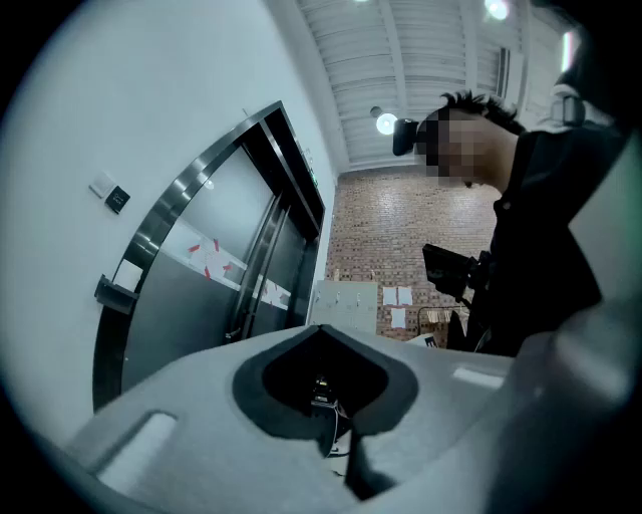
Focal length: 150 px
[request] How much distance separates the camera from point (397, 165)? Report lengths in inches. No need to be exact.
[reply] 166
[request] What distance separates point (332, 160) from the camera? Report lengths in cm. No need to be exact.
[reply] 414
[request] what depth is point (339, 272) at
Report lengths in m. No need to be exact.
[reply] 2.56
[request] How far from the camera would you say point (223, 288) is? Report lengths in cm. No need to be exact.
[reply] 106
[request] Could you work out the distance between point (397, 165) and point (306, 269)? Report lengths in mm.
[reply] 4560
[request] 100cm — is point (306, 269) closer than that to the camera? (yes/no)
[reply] no
